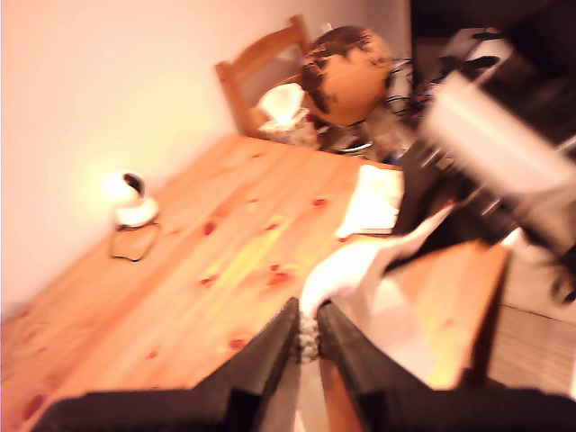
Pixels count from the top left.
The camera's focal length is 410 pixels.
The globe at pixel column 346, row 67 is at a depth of 98.2 cm.
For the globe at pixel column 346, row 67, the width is 21.3 cm.
